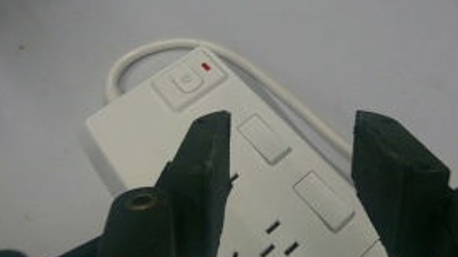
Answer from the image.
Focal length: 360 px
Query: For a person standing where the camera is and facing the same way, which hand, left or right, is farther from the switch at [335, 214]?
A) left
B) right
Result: A
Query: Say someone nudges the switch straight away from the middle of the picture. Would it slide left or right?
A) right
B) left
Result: A
